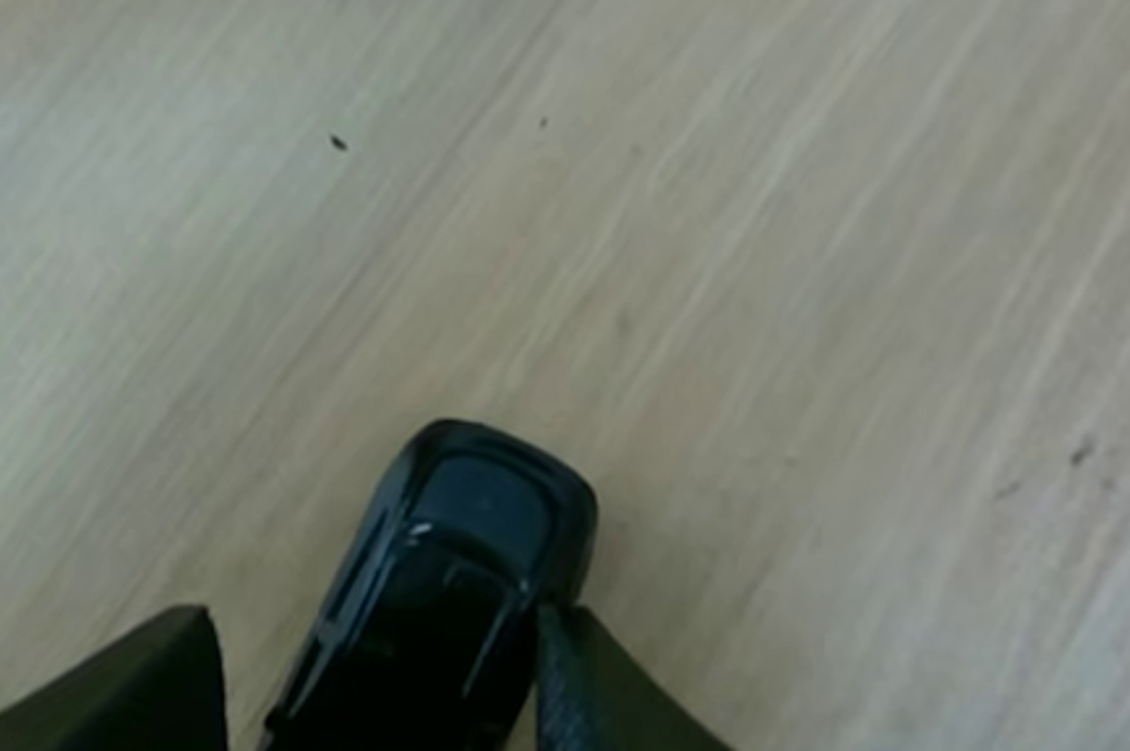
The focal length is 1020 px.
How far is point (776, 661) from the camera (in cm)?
13.4
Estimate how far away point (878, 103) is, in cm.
14.3
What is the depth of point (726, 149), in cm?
14.3
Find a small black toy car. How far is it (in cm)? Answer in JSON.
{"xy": [408, 689], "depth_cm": 12.0}
